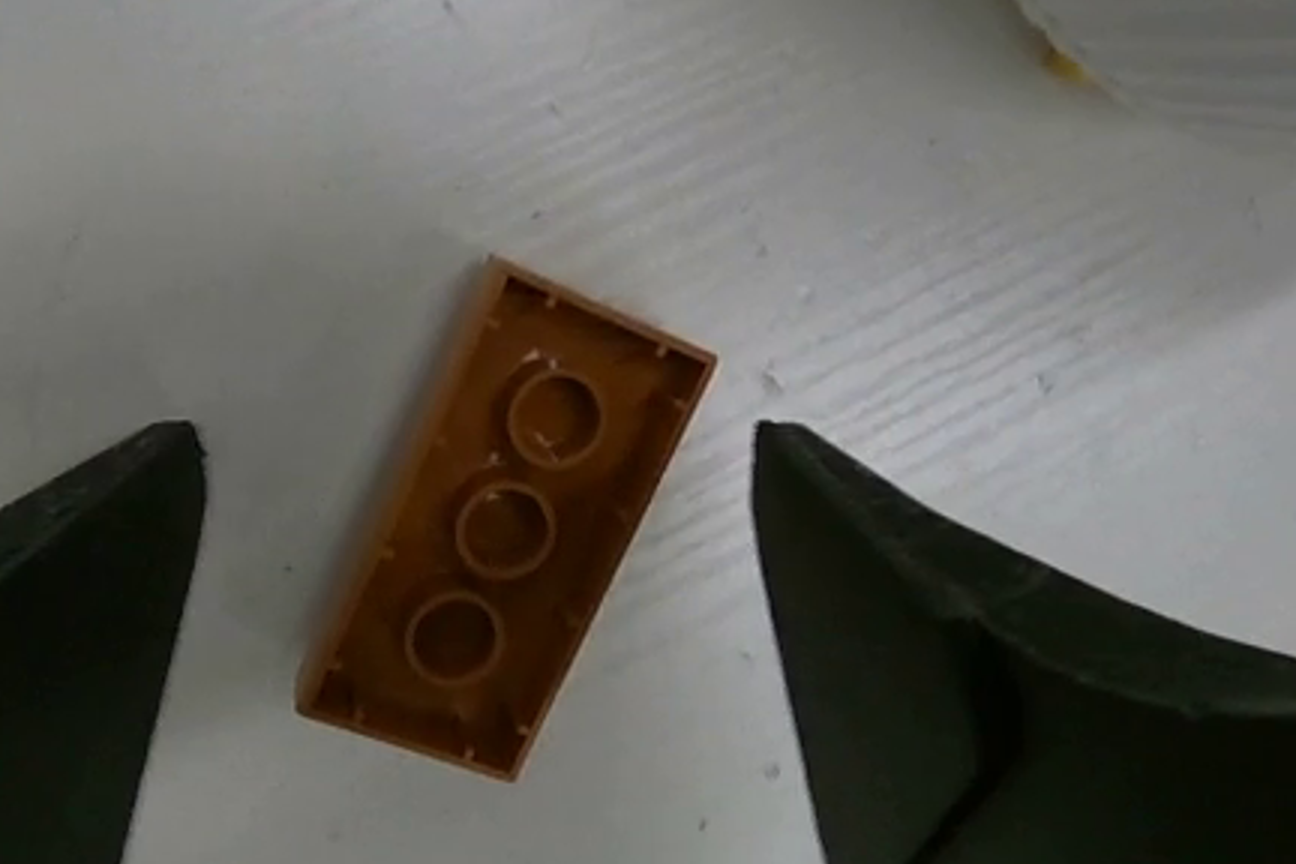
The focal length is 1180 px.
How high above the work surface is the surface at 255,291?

0.0 cm

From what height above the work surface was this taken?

15.3 cm

